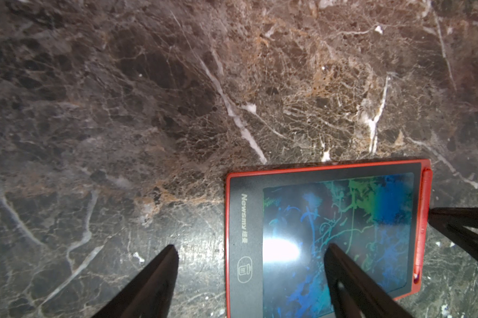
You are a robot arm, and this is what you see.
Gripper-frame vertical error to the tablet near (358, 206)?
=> Down: 1.3 inches.
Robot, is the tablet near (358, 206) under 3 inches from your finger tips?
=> No.
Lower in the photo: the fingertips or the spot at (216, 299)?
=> The spot at (216, 299).
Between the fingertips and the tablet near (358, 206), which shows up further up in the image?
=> The tablet near (358, 206).
